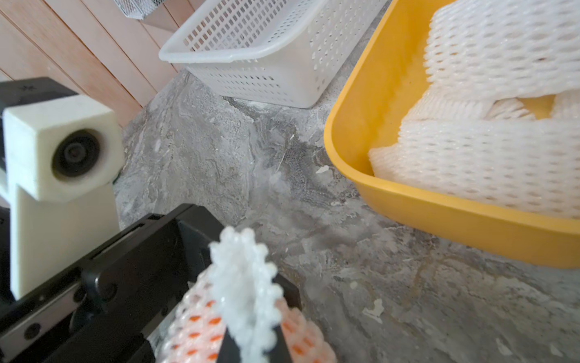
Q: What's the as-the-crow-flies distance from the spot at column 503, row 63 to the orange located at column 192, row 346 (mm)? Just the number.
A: 204
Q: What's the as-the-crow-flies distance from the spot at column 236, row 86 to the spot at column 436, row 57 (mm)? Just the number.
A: 234
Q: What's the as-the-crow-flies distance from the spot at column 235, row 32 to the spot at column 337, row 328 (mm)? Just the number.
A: 422
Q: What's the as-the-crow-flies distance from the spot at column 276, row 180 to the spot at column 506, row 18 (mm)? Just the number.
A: 200
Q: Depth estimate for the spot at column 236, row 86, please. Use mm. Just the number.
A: 348
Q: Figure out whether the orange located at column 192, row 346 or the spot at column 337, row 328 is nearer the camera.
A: orange located at column 192, row 346
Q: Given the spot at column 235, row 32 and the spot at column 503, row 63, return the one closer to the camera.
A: spot at column 503, row 63
